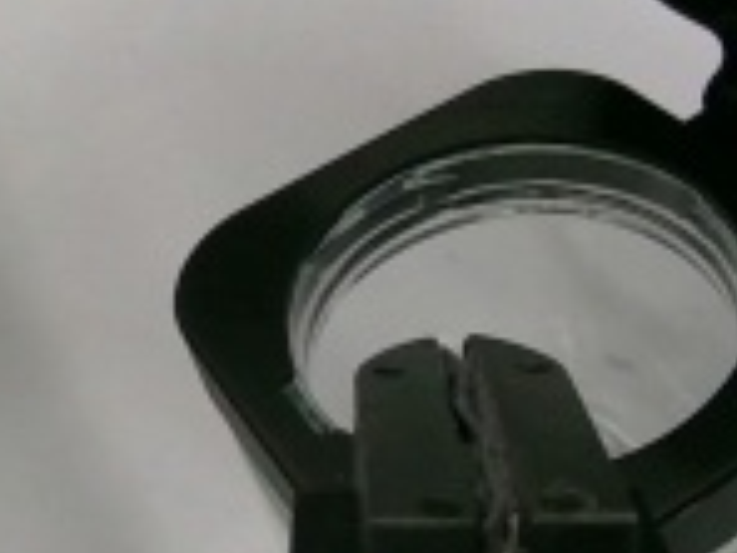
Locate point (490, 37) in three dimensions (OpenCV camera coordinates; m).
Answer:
(0.035, -0.069, 0.319)

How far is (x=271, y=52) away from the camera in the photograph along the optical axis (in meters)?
0.331

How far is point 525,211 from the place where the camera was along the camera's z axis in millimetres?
158

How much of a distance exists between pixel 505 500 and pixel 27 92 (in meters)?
0.291

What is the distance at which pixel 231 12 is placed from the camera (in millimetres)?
349

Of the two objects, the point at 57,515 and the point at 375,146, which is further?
the point at 57,515

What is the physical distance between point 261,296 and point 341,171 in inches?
0.99

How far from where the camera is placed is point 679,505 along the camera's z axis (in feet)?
0.351

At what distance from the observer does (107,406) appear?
0.240 metres

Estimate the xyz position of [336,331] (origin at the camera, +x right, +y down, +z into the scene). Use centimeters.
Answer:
(-0.5, 0.8, 15.3)

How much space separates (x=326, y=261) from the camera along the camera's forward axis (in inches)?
5.89

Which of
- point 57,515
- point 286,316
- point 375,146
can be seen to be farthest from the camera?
point 57,515

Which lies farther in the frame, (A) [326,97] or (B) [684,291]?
(A) [326,97]

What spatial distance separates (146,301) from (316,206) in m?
0.121

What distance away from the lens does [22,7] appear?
0.370 meters

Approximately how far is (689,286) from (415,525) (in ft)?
0.275

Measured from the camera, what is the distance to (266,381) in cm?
13.1
